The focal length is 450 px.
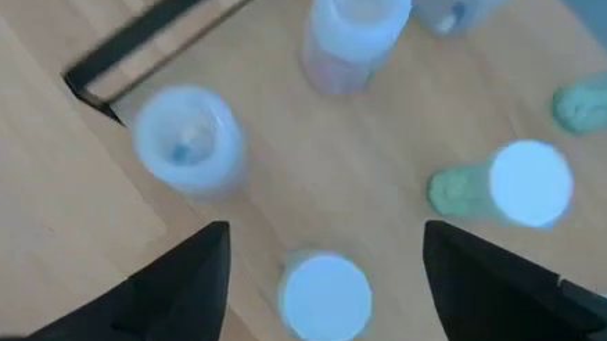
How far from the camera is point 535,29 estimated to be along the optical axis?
21.2 centimetres

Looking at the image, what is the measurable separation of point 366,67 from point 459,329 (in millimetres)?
106

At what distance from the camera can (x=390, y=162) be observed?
0.660 ft

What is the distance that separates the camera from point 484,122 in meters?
0.206

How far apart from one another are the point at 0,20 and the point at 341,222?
32.7 cm

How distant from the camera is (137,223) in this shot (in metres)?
0.333

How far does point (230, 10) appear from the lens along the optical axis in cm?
20.5

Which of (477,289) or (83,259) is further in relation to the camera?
(83,259)

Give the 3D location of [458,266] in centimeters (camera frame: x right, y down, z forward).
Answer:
(3.1, 1.9, 9.0)

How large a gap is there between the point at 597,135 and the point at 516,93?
0.137 ft

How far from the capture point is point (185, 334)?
72mm

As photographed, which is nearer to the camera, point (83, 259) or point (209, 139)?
point (209, 139)

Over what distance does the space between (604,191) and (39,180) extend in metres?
0.359

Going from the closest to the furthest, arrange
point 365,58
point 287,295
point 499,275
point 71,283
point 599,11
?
point 499,275, point 287,295, point 365,58, point 71,283, point 599,11

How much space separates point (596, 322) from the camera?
63 millimetres

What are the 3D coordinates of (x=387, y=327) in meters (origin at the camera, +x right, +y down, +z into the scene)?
(0.036, 0.067, 0.194)

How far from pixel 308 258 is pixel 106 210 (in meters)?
0.248

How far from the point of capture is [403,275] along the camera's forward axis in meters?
0.197

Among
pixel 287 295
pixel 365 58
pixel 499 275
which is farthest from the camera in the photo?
pixel 365 58

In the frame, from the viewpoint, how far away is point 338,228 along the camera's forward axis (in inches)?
7.75

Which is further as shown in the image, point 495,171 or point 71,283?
point 71,283

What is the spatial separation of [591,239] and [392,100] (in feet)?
0.354

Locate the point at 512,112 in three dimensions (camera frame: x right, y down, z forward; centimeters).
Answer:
(9.5, -2.6, 20.7)
